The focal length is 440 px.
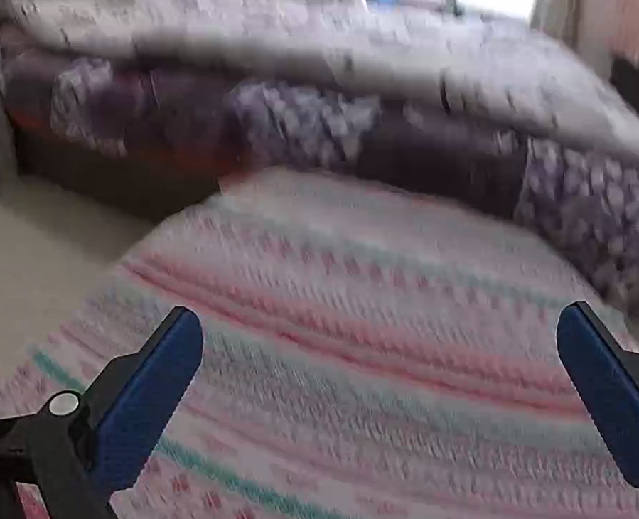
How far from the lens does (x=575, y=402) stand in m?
0.359

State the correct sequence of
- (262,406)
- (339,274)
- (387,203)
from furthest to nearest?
(387,203), (339,274), (262,406)

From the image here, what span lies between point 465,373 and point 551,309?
5.87 inches

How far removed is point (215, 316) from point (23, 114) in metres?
1.015

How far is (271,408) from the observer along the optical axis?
0.370 m

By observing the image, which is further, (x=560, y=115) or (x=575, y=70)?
(x=575, y=70)

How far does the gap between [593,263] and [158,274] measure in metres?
0.619

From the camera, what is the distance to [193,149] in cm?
78.2

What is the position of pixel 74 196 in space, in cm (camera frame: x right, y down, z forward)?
(-70.3, -14.8, 110.0)

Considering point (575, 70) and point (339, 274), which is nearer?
point (339, 274)

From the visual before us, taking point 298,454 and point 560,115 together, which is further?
point 560,115

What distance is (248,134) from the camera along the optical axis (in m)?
0.738

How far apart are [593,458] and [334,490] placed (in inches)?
8.93

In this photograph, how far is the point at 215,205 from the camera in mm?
605

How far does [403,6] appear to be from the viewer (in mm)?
2425

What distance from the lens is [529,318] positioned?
1.475 ft

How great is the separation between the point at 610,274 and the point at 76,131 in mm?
1147

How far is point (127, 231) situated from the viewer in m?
0.993

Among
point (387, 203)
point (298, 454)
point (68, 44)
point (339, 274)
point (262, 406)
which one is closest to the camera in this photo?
point (298, 454)

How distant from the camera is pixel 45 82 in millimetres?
931

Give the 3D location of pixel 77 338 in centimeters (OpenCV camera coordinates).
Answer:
(-25.4, 9.0, 40.5)

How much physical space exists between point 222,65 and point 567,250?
2.452 feet

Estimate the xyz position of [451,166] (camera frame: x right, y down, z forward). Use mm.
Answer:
(201, -141, 637)
